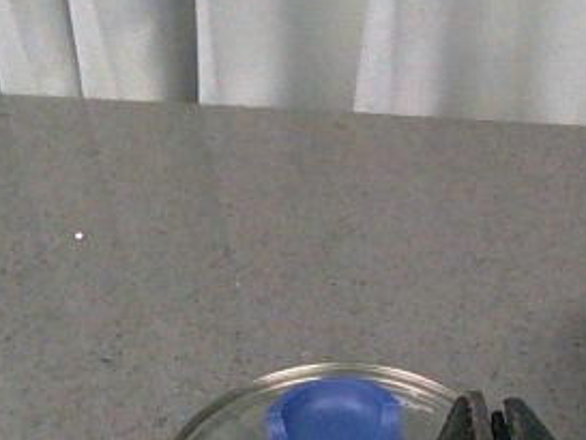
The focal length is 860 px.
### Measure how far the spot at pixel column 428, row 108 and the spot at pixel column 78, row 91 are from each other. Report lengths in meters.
0.298 meters

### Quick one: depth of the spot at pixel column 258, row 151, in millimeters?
665 millimeters

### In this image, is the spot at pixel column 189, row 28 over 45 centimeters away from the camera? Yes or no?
yes

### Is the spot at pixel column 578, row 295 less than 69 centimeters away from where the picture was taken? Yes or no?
yes

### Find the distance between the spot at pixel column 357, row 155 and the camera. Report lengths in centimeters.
65.2 centimeters

